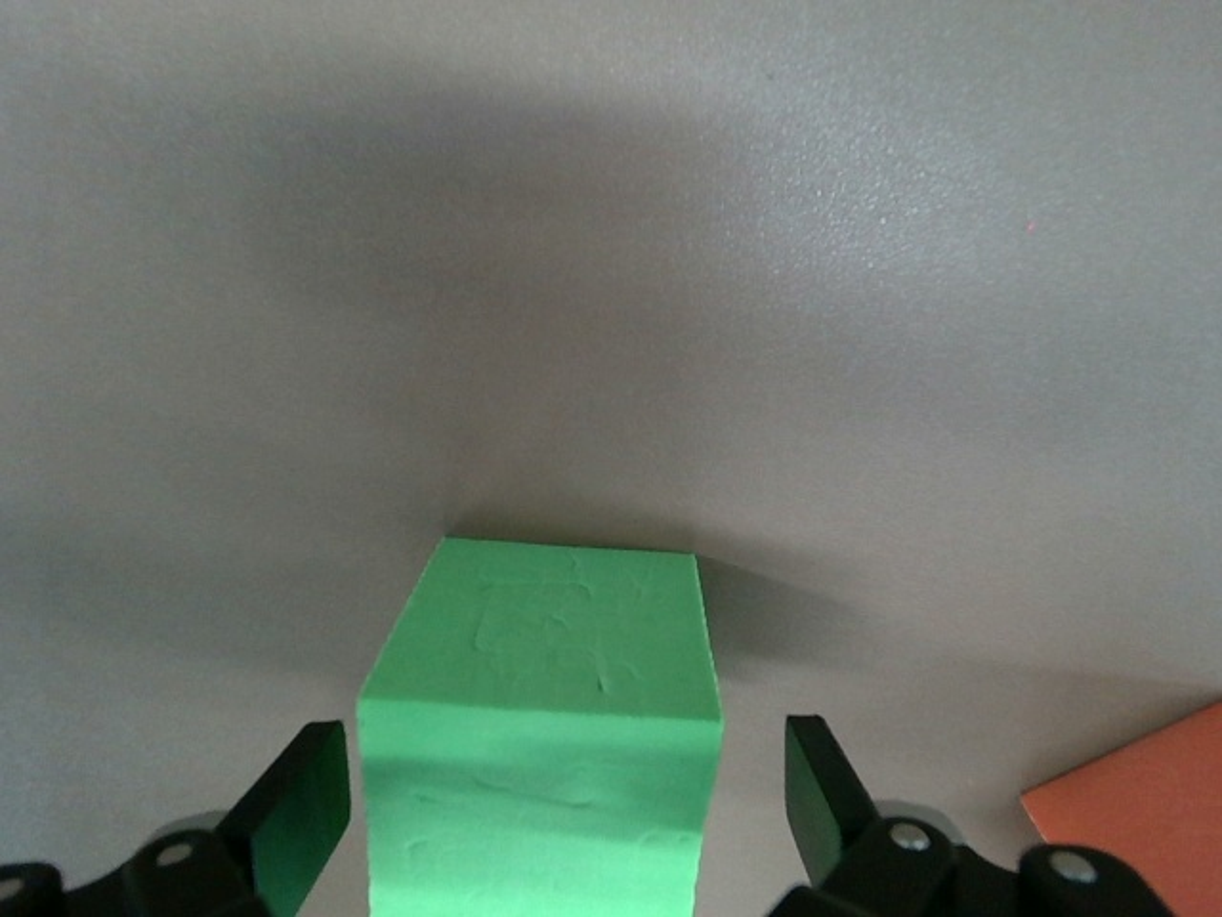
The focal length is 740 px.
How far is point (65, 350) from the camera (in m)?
0.16
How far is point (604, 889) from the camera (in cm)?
13.4
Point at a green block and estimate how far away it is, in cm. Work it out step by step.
Location: (541, 711)
Opposite edges: (359, 727), (720, 727)
Apparent size = 720 - 359 = 361 px
True size ≈ 6.0 cm
Depth = focal length × true size / apparent size = 740 × 6.0 / 361 = 12.3 cm
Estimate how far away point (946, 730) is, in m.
0.19
